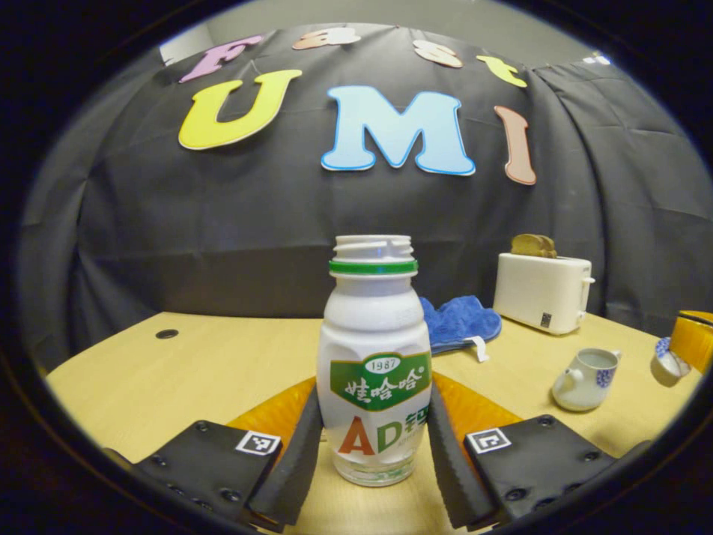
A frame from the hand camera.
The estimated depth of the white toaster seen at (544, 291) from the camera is 15.1 inches.
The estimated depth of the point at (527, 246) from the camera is 17.8 inches.
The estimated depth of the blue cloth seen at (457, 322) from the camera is 15.5 inches.
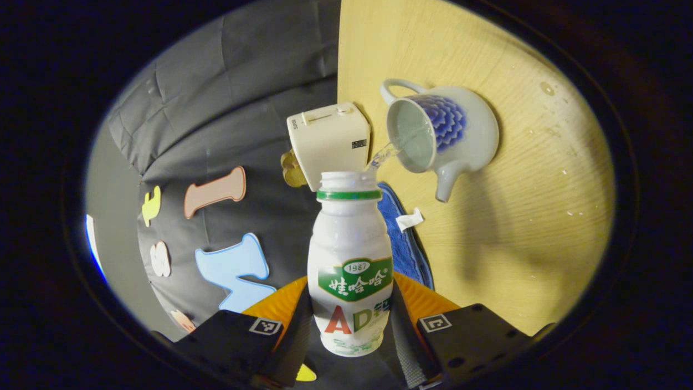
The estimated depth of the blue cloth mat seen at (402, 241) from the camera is 12.1 inches.
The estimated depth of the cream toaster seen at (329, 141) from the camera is 13.0 inches.
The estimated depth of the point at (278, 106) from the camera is 22.4 inches.
